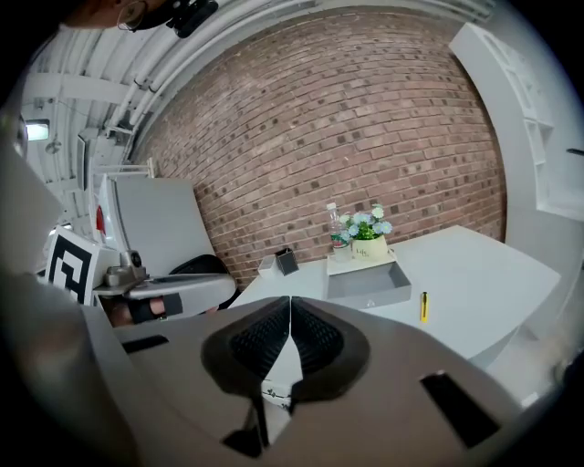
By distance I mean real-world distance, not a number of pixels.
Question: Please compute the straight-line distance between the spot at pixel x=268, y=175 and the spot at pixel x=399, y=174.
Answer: Around 689 millimetres.

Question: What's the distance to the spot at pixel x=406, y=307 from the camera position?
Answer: Estimated at 275 millimetres.

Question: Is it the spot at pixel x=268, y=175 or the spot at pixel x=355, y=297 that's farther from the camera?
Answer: The more distant is the spot at pixel x=268, y=175.

